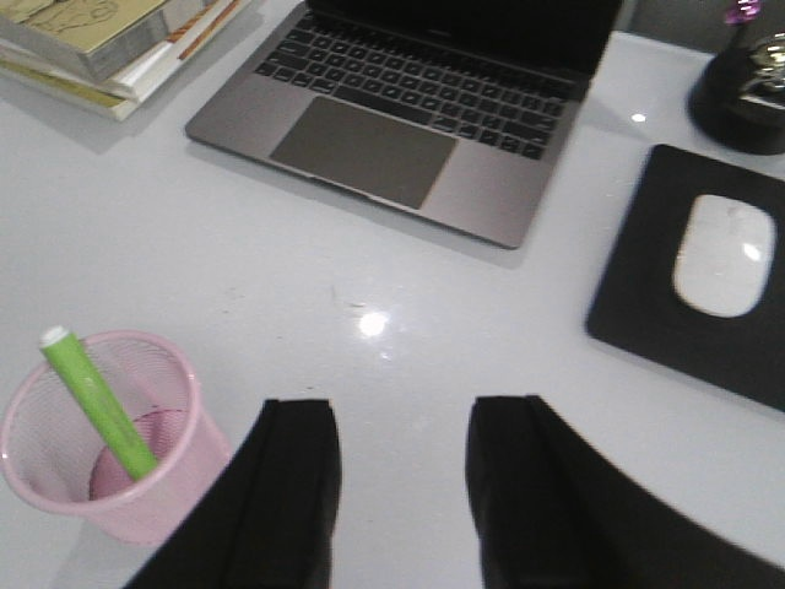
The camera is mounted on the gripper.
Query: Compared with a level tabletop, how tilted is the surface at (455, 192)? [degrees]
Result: 1°
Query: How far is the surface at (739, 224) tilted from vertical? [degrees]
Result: 85°
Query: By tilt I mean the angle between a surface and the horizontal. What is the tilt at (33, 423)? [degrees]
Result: 84°
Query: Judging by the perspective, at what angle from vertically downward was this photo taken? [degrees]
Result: 32°
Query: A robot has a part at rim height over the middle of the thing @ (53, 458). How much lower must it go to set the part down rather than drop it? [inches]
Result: 3.6in
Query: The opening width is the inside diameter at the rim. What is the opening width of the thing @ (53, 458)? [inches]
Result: 3.3in
